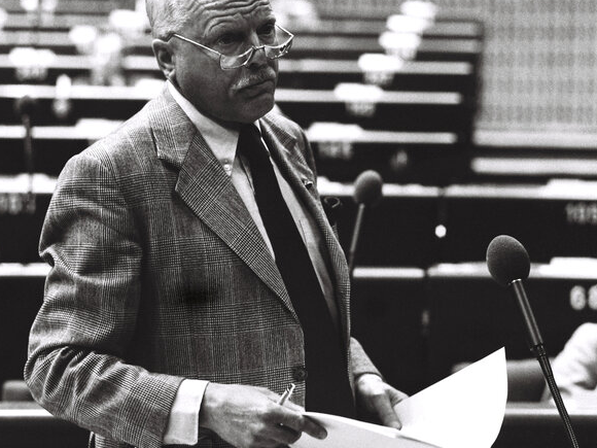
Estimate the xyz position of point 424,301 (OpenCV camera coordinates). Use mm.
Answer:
(381, 234, 6640)

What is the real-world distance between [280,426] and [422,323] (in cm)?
423

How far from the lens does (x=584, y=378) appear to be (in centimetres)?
625

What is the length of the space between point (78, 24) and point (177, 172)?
13.9 metres

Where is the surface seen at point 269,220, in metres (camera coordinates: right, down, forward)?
(-0.04, 0.00, 2.88)

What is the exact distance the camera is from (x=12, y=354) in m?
6.33

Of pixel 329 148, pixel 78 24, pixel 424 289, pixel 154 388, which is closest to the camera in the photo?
pixel 154 388

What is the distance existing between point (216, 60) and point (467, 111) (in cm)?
1147

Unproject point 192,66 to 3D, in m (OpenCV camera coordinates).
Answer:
(-0.14, -0.20, 2.81)

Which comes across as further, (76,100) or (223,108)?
(76,100)

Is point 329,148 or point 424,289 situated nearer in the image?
point 424,289

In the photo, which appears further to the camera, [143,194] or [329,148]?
[329,148]

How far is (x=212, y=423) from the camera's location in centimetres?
251

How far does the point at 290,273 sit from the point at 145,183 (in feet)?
0.81

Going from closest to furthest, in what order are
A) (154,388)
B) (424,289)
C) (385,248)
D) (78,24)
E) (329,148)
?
(154,388)
(424,289)
(385,248)
(329,148)
(78,24)

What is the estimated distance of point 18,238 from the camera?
8.76 metres

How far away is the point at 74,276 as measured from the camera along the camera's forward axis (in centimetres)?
260

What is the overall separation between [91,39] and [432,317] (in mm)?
8581

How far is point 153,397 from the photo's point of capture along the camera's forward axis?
2544 millimetres

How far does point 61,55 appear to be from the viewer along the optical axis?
14.7 m

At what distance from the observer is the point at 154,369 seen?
274 centimetres

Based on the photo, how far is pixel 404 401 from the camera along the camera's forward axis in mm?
3020

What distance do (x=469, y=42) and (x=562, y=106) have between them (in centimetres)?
212
